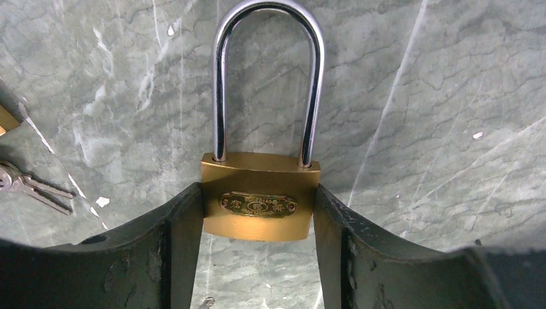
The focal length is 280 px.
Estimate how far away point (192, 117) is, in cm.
13.2
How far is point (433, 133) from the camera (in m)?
0.13
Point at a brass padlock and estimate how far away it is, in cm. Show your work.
Pixel: (260, 186)
Edges: (215, 118), (316, 122)
Size in the image = √((316 - 215)² + (122 - 118)²) = 101 px
Physical size ≈ 4.6 cm
Depth = focal length × physical size / size in the image = 280 × 4.6 / 101 = 12.8 cm
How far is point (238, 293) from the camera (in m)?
0.20
